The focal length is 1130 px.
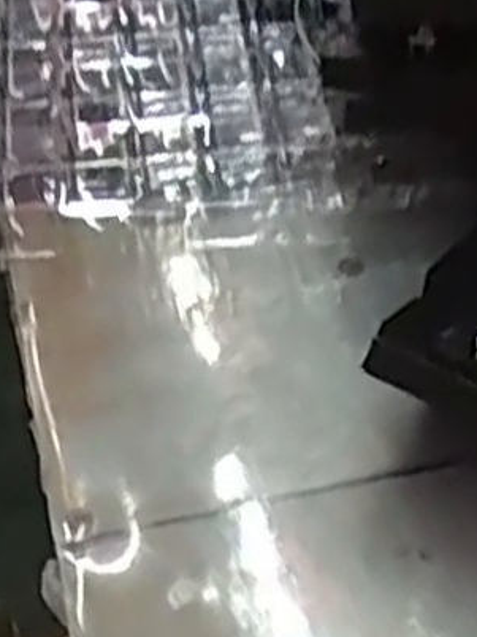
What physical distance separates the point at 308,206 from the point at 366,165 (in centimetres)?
3.2

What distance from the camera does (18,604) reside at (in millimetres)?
1158

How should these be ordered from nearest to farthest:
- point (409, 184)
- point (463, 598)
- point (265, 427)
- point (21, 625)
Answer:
point (463, 598), point (265, 427), point (409, 184), point (21, 625)

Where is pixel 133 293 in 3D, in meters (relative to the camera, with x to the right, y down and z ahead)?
(-0.047, -0.011, 0.511)

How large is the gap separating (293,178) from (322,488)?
0.164m

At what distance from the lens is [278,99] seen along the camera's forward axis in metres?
0.563

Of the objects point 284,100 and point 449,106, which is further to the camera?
point 284,100

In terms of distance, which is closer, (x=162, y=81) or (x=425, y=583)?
(x=425, y=583)

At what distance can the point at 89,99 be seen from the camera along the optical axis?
566 mm

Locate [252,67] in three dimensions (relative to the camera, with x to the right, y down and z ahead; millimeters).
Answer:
(7, -126, 582)

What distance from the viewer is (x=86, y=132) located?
1.804 feet

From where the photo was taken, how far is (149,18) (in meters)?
0.615

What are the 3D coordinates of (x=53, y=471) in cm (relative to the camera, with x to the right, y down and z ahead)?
(-7.4, 6.1, 44.4)

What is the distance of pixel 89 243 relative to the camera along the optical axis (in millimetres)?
508

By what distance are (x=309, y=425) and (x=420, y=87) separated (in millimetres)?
150

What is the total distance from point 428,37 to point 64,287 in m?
0.189

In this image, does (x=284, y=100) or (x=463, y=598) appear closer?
(x=463, y=598)

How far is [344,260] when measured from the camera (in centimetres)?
51.7

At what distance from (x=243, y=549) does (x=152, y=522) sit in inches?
1.47

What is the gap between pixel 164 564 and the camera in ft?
1.308

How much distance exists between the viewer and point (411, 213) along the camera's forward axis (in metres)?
0.512

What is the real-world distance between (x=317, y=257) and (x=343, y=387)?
0.074m

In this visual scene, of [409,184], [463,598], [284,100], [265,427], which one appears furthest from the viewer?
[284,100]
